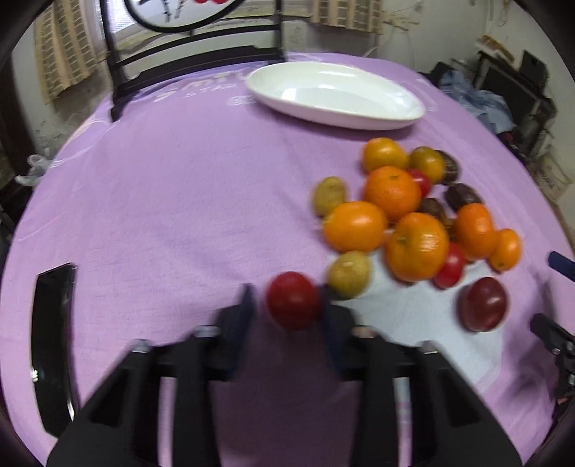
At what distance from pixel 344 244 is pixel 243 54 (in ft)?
1.435

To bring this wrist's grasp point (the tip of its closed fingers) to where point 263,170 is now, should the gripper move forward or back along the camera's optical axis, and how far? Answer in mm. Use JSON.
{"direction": "forward", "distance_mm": 52}

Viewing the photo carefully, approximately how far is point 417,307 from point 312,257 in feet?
0.261

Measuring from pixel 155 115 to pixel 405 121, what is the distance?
33.9 centimetres

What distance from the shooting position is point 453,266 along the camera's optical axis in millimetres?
112

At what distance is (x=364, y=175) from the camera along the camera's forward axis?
183mm

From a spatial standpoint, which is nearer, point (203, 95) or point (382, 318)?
point (382, 318)

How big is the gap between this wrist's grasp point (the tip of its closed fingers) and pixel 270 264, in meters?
0.020

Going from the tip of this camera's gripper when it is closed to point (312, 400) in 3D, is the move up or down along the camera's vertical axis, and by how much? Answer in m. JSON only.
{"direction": "down", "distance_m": 0.052}

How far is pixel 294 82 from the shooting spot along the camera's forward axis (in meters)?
0.301

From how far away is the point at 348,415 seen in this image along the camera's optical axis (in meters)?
0.086

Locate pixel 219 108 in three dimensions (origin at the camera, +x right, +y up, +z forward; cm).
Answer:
(-8.7, 17.1, 25.2)

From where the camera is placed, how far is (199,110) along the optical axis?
0.252m

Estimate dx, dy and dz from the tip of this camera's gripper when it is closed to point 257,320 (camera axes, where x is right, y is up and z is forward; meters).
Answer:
(-0.015, -0.013, -0.013)

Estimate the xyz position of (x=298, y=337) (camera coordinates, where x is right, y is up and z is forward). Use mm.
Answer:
(8, -56, 113)

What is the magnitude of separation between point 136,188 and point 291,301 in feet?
0.581

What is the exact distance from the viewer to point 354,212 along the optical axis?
125mm

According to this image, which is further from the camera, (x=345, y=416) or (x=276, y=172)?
(x=276, y=172)

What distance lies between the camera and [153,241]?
0.468 ft

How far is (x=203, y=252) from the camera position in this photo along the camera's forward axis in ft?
0.457

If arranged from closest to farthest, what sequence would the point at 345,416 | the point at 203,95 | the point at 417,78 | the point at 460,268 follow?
the point at 345,416, the point at 460,268, the point at 203,95, the point at 417,78

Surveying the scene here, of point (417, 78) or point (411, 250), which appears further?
point (417, 78)

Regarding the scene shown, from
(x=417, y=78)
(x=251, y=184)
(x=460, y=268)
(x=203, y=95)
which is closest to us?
(x=460, y=268)

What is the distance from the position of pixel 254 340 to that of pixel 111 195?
0.192 m

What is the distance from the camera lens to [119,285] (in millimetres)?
123

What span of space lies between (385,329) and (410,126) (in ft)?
0.914

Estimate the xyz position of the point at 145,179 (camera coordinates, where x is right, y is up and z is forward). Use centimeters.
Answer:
(-13.4, 5.5, 17.8)
